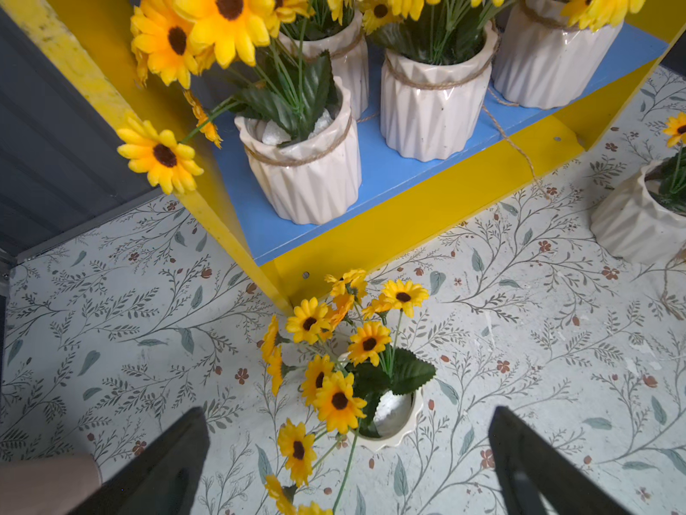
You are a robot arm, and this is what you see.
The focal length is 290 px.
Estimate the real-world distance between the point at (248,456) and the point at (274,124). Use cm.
approx 30.8 centimetres
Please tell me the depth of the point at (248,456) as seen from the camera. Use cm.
30.7 centimetres from the camera.
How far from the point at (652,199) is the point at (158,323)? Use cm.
I'd say 59.6 centimetres.
